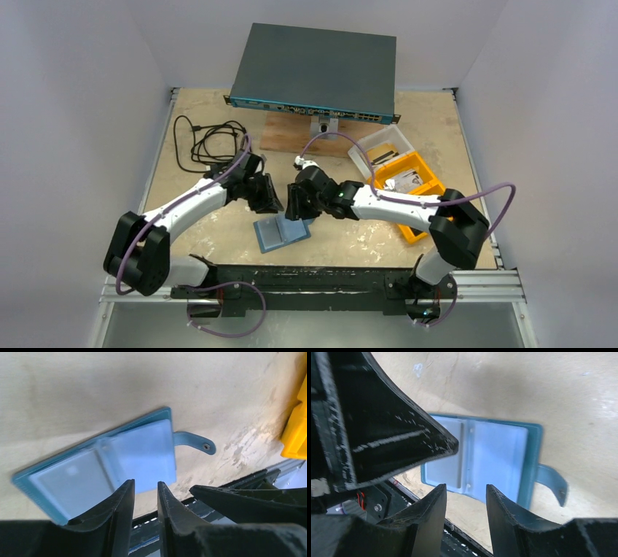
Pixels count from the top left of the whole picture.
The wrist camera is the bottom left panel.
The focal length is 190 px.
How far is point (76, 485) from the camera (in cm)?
18.6
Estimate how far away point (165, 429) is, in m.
0.193
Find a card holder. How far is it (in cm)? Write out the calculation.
Pixel: (102, 462)
Edge pixels: (34, 502), (194, 434)
Span in the image = sqrt((194 - 34)^2 + (502 - 434)^2) = 174 px
Physical span ≈ 18.3 cm
Distance from the camera = focal length * physical span / span in the image = 190 * 18.3 / 174 = 20.0 cm
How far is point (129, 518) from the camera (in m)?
0.126
